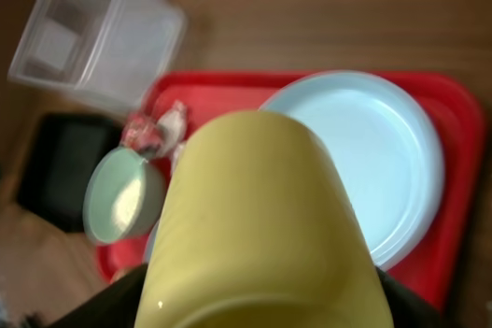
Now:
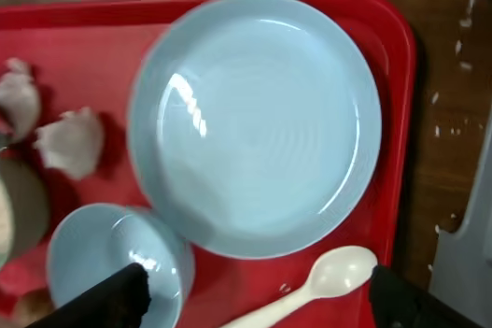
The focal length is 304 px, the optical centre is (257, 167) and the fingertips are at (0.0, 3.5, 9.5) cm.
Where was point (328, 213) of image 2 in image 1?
[379, 252]
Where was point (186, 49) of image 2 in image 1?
[290, 107]
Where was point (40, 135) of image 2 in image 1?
[177, 150]
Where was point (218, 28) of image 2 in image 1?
[317, 94]
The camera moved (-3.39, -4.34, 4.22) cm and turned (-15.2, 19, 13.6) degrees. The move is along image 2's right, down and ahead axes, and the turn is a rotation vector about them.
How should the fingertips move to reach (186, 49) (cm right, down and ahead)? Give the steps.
In image 1: (290, 107)
Lens distortion: small
With the camera's turn undone = (290, 107) rotated by (15.2, -19, -13.6) degrees = (159, 19)
Disparity in y = 19 − 49 = -30 px
Pixels from centre = 19 − 167 = -148 px
Depth = (focal length × move down − pixels from centre × move ahead) ÷ disparity = (304 × (-4.34) − (-148) × 4.22) ÷ (-30) = (-1319.36 − (-624.56)) ÷ (-30) = -694.8 ÷ (-30) = 23.2 cm
Right of the camera = (x − centre x) × depth ÷ focal length = (186 − 257) × 23.2 ÷ 304 = -5.4 cm
Down from the camera = (y − centre y) × depth ÷ focal length = (49 − 167) × 23.2 ÷ 304 = -9.0 cm
From the fingertips = (right, down, depth) − fingertips = (-5.4, -9.0, 23.2) − (0.0, 3.5, 9.5) = (-5.4, -12.5, 13.7) cm
Between the fingers? no
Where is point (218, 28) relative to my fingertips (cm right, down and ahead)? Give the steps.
In image 1: (317, 94)
Lens distortion: small
With the camera's turn undone = (317, 94) rotated by (15.2, -19, -13.6) degrees = (185, -1)
Disparity in x = 185 − 218 = -33 px
Pixels from centre = 185 − 257 = -72 px
Depth = (focal length × move right − pixels from centre × move ahead) ÷ disparity = (304 × (-3.39) − (-72) × 4.22) ÷ (-33) = (-1030.56 − (-303.84)) ÷ (-33) = -726.72 ÷ (-33) = 22.0 cm
Right of the camera = (x − centre x) × depth ÷ focal length = (218 − 257) × 22.0 ÷ 304 = -2.8 cm
Down from the camera = (y − centre y) × depth ÷ focal length = (28 − 167) × 22.0 ÷ 304 = -10.1 cm
From the fingertips = (right, down, depth) − fingertips = (-2.8, -10.1, 22.0) − (0.0, 3.5, 9.5) = (-2.8, -13.6, 12.5) cm
Between the fingers? no
